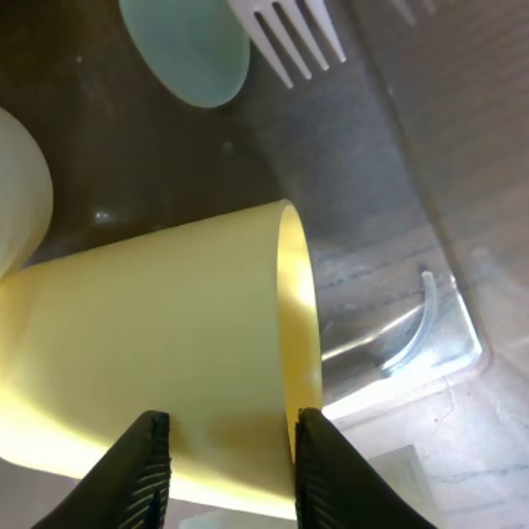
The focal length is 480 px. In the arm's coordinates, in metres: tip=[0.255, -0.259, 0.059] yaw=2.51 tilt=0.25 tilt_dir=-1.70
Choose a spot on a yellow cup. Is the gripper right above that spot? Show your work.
Yellow cup: pixel (163, 322)
Going straight down, the gripper lands at: (216, 434)
Gap right in the image: about -0.010 m
Gap up in the image: about 0.024 m
Image right, in the arm's axes = (cos(yaw), sin(yaw)) = (cos(2.51), sin(2.51)) = (-0.807, 0.590)
Image up, in the arm's axes = (-sin(yaw), cos(yaw)) = (-0.590, -0.807)
Move = gap right * image right + gap up * image up = -0.010 * (-0.807, 0.590) + 0.024 * (-0.590, -0.807) = (-0.006, -0.025) m
Goal = tip + move = (0.255, -0.259) + (-0.006, -0.025) = (0.249, -0.284) m
Distance to move = sqrt((-0.006)^2 + (-0.025)^2) = 0.026 m
Lined up (within 0.02 m)? 0.026 >= 0.02, so no
